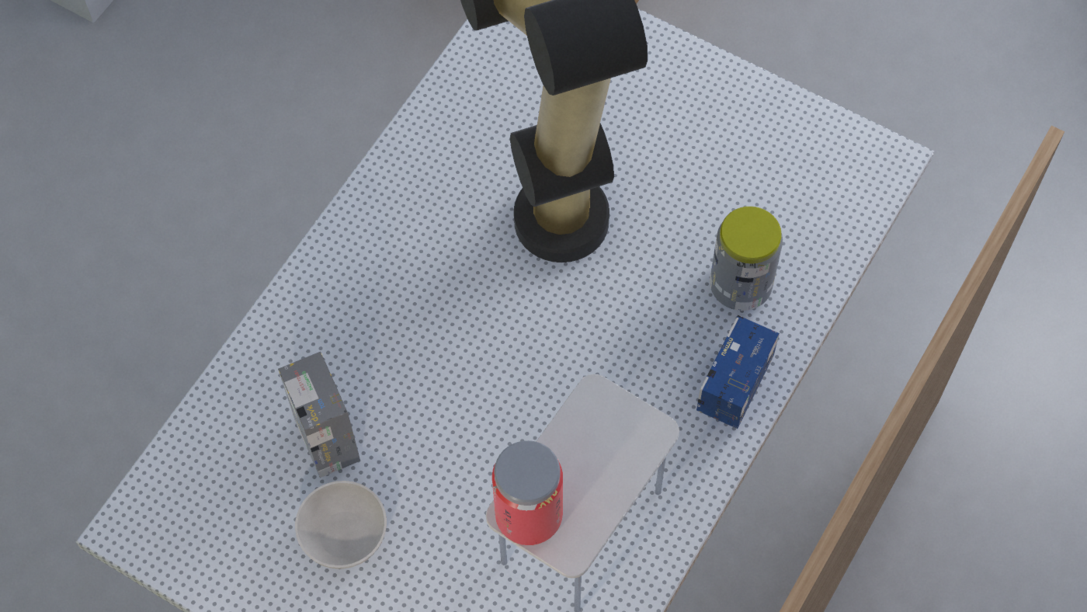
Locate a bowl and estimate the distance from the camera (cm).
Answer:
(341, 524), 242.1 cm

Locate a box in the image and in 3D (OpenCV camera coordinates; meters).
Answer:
(737, 371), at (0.260, 0.088, 2.442)

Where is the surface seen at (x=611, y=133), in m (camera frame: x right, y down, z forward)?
(0.100, -0.254, 2.695)

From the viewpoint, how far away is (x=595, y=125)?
2.284 meters

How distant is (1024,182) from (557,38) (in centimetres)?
77.5

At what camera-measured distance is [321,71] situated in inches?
143.85

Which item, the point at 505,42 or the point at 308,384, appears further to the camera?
the point at 505,42

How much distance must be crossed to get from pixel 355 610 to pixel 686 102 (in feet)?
2.972

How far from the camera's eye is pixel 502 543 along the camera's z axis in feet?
7.611

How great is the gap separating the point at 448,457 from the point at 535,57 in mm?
618

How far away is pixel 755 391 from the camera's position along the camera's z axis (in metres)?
2.488

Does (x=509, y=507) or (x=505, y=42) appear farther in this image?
(x=505, y=42)

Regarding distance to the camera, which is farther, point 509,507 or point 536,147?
point 536,147

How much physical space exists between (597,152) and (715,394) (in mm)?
359

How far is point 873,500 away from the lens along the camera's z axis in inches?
106.74

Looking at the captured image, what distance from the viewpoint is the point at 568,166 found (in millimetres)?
2389

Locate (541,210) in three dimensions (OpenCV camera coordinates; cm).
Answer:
(-0.3, -13.3, 254.4)

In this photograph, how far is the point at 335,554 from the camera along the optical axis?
7.878 ft

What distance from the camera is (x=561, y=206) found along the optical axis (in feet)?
8.227
